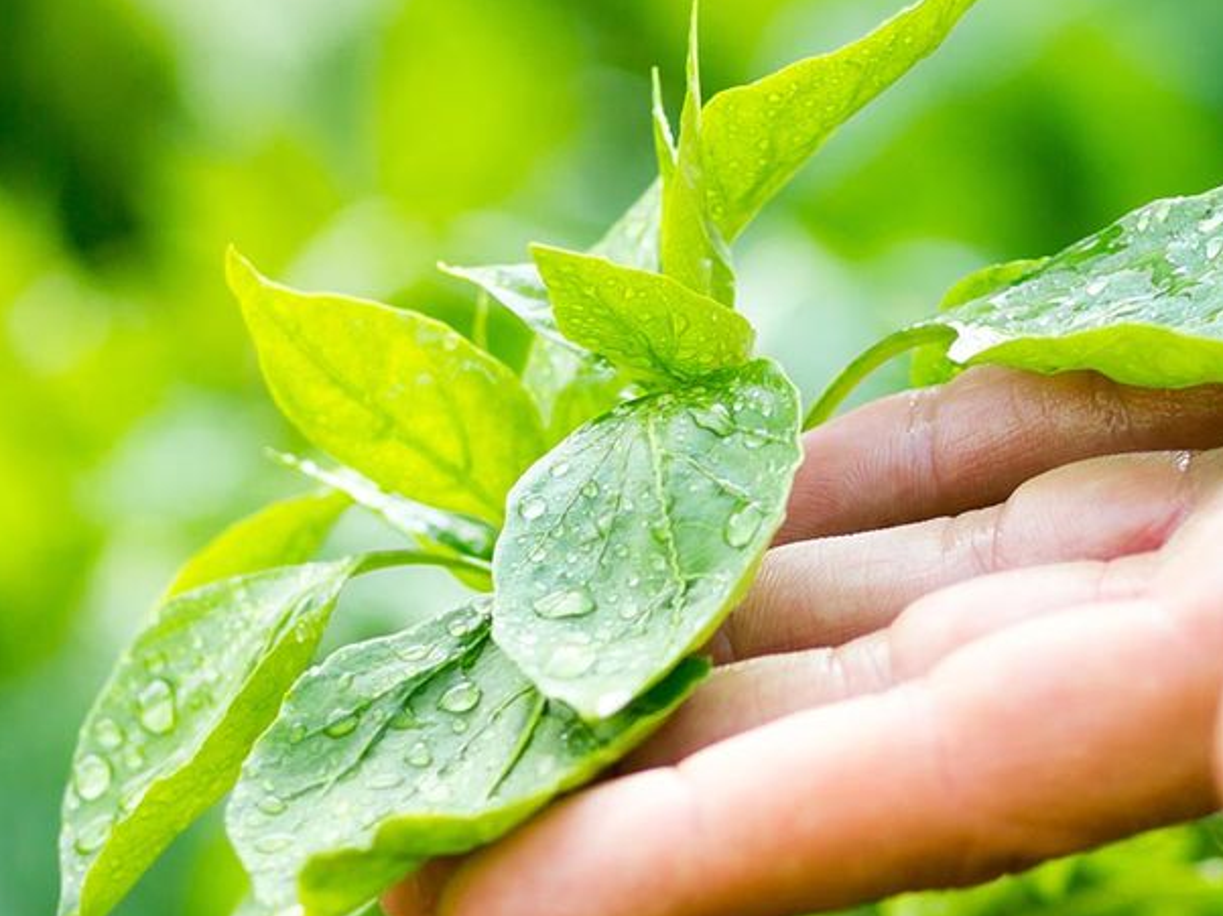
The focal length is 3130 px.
1. What distance is the leaf resting on fingers near x=411, y=764 from the camera at? (in inches)
11.4
2. From the camera, how far is the spot at pixel x=929, y=630? (in inches)
12.1
3. What depth would a depth sensor at the camera report for the spot at pixel x=1108, y=677? (in inches)
11.1
4. Let me know the depth of the spot at pixel x=892, y=837. (in inches)
11.1
